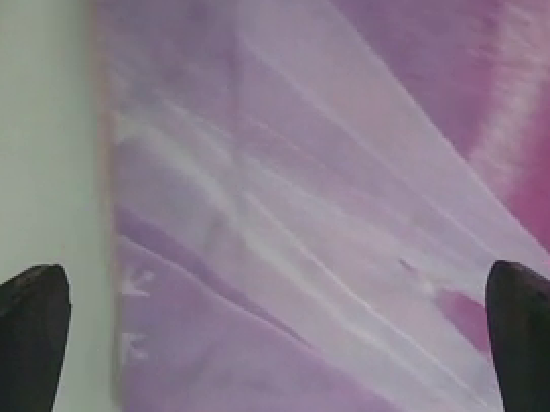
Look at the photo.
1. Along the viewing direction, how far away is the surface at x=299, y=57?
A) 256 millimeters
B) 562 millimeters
A
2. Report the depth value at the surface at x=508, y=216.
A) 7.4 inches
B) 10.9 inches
B
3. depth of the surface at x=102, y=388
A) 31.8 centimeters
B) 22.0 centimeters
A
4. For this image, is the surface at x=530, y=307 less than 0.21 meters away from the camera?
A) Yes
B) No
A
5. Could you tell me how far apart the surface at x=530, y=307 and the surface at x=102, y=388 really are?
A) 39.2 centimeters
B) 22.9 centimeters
B
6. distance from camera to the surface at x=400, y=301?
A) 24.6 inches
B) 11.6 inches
B
